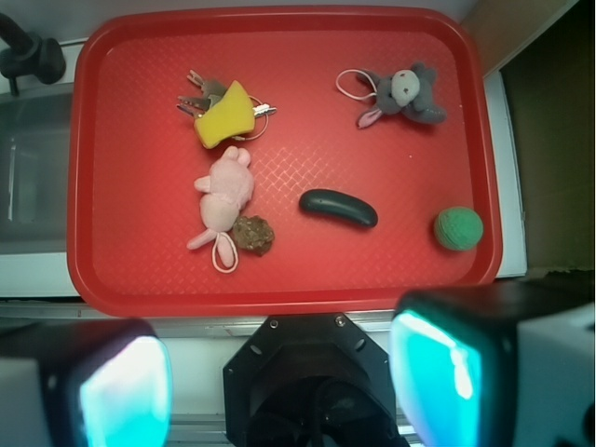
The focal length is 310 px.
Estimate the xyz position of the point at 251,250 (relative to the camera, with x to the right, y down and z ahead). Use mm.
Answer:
(-29, 21, 287)

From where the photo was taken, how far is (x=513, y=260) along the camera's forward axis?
0.30 meters

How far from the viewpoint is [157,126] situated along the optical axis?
30.7 centimetres

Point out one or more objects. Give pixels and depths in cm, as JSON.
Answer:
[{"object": "gray animal", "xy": [402, 93], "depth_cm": 28.6}, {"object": "yellow sponge", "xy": [224, 115], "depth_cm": 27.9}, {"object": "green knitted ball", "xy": [458, 228], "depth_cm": 27.7}, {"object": "pink bunny", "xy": [224, 196], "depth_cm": 27.4}, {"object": "red tray", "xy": [280, 296], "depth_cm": 28.7}, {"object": "dark green pickle", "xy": [337, 208], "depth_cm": 28.3}]

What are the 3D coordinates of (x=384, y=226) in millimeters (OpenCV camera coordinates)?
(99, -1, 300)

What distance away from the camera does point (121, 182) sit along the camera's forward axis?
0.993 feet

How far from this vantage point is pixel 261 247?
285mm

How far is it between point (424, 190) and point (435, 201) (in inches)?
0.62

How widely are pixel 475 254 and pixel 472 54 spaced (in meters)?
0.21

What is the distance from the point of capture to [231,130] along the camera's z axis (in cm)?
28.1

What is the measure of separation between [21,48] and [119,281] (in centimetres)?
26.2

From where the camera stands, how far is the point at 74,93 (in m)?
0.30

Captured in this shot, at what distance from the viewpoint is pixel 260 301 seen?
0.28 meters

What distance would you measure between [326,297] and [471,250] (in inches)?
6.08

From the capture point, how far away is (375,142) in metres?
0.31
